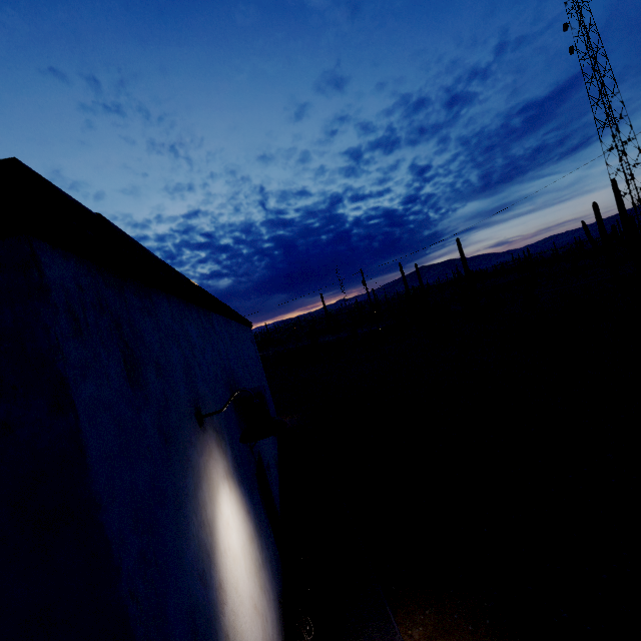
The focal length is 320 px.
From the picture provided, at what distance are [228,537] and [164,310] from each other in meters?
2.02

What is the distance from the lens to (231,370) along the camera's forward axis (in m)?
5.52

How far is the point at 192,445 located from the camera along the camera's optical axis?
252 cm

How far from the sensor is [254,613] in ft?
9.32

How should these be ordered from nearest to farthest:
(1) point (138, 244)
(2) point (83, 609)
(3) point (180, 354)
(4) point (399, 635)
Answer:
(2) point (83, 609), (1) point (138, 244), (3) point (180, 354), (4) point (399, 635)

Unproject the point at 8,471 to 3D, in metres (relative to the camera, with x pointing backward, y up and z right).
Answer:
(-1.25, -0.59, -1.22)

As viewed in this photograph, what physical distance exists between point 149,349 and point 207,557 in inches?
57.9

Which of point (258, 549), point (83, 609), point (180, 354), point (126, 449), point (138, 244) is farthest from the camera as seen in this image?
point (258, 549)

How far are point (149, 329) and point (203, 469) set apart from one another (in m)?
1.22

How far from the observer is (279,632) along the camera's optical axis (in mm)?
3527

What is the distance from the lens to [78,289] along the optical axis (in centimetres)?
156

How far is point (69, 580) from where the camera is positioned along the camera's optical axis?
126cm

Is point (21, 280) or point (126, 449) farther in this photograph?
point (126, 449)

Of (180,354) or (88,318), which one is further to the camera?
(180,354)

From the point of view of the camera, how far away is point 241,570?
2.83 meters

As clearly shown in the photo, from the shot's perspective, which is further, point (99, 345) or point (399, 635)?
point (399, 635)

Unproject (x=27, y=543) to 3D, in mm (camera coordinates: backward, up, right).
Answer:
(-1248, -868, -1141)

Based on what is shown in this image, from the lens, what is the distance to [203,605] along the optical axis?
1907 mm

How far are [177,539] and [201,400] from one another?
1.44 m

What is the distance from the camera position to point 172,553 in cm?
172

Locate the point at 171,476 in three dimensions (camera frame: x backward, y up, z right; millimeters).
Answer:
(-1986, -965, -922)

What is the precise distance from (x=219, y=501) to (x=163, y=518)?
116cm

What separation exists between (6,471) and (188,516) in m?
1.12
